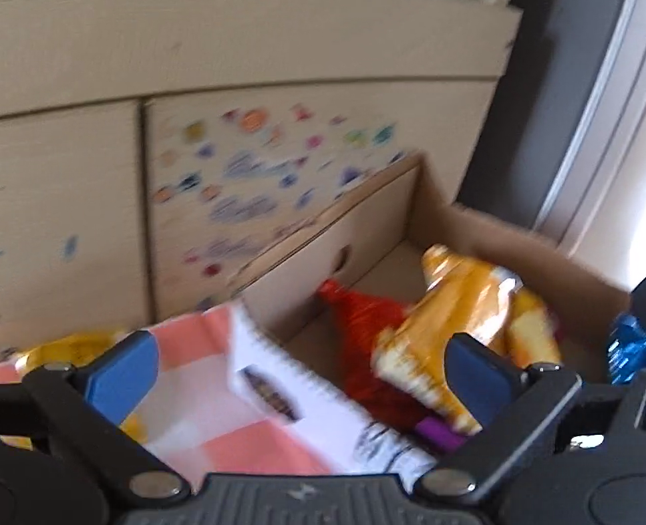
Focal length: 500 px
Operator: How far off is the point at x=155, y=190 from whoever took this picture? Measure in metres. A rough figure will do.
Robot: Approx. 0.26 metres
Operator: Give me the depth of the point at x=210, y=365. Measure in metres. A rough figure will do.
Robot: Approx. 0.30 metres
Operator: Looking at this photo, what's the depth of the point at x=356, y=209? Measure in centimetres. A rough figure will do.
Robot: Approx. 30 centimetres
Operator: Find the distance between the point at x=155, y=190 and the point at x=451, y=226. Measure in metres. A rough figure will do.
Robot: Approx. 0.22 metres
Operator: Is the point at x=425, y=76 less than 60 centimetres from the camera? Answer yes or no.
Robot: Yes
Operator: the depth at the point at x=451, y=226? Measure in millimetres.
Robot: Approx. 364 millimetres
